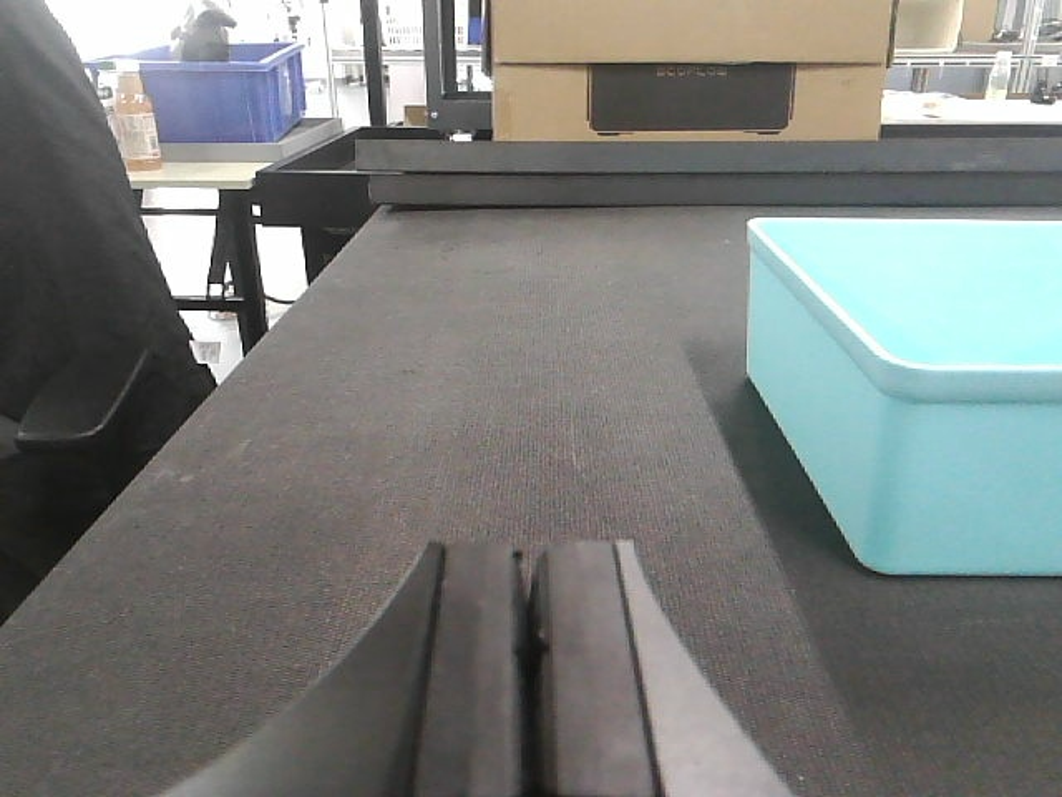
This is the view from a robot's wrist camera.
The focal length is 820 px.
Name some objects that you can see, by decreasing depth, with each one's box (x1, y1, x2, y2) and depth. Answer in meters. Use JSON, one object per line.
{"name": "blue plastic crate", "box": [90, 43, 305, 143], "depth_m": 1.565}
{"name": "clear plastic bottle", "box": [114, 61, 163, 171], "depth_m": 1.475}
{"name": "cardboard box", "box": [493, 65, 886, 141], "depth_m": 0.975}
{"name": "black office chair", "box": [0, 350, 149, 623], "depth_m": 0.741}
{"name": "light blue plastic bin", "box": [747, 219, 1062, 575], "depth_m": 0.303}

